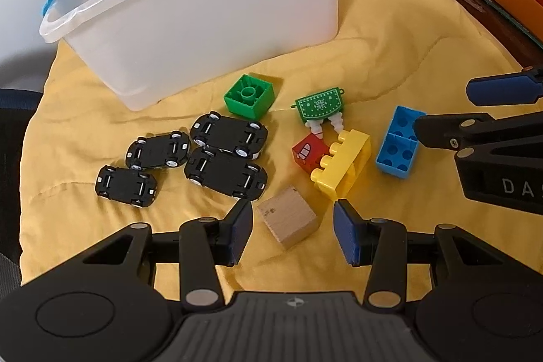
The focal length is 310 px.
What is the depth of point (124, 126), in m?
0.28
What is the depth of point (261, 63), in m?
0.29
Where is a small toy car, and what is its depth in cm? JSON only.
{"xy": [242, 138], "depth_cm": 23.9}
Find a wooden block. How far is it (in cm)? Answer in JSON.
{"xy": [288, 217], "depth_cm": 19.0}
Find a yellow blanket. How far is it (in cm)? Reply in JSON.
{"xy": [408, 47], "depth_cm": 26.8}
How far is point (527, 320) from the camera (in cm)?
4.2
